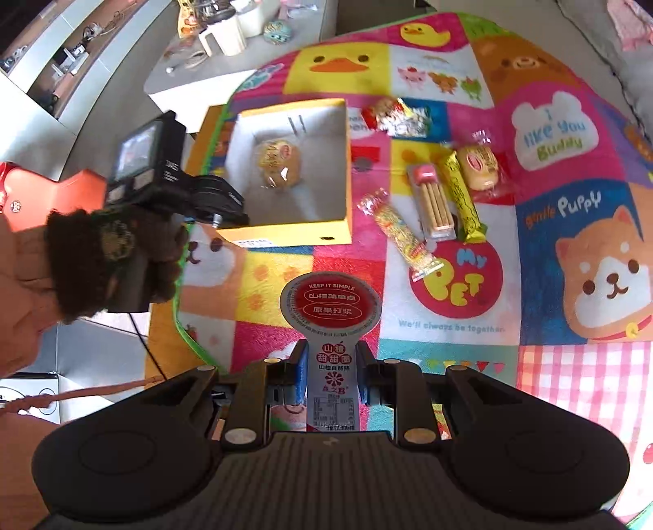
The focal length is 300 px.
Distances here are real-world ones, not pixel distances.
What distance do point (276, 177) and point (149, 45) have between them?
219.1 centimetres

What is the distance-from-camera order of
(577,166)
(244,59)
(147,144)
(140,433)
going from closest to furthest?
(140,433) < (147,144) < (577,166) < (244,59)

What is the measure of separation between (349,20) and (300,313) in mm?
1702

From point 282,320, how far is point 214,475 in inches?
13.76

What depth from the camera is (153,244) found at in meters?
0.229

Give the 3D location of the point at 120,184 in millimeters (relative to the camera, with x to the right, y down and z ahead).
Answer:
(-199, -86, 228)

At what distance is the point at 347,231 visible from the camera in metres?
0.342

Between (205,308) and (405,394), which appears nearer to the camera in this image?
(405,394)

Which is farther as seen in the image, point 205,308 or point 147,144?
point 205,308

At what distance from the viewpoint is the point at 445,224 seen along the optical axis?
37.0cm

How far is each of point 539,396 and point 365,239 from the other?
310mm

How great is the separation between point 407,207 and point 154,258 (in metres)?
0.319

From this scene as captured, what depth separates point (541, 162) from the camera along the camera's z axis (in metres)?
0.326

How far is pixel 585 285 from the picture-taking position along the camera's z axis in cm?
25.6

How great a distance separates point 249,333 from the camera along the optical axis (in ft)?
1.283

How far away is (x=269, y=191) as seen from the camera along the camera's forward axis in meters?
0.420

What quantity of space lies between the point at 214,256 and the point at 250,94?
31.4cm

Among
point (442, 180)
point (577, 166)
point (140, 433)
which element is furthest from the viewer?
point (442, 180)

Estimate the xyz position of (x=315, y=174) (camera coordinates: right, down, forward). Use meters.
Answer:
(-0.023, -0.144, 0.415)

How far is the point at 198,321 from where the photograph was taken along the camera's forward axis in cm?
40.3

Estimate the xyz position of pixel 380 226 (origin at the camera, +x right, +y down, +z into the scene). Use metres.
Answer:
(0.063, -0.064, 0.387)

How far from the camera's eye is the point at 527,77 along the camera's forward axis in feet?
1.123

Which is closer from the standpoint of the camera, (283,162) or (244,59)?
(283,162)
